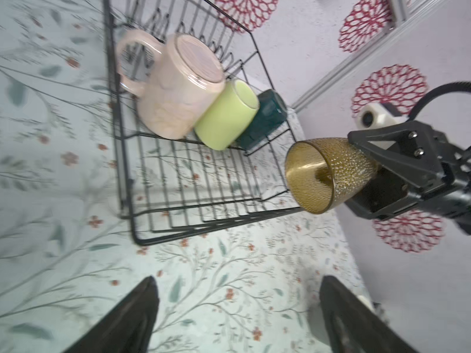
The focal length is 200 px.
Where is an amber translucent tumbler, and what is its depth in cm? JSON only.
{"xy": [330, 170], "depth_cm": 17.7}
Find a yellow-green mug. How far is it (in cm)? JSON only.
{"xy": [226, 119], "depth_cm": 32.6}
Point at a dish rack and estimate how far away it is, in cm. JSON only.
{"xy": [192, 190], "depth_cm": 33.8}
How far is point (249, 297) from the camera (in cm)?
32.6
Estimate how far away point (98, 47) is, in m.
0.332
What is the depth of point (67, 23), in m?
0.315
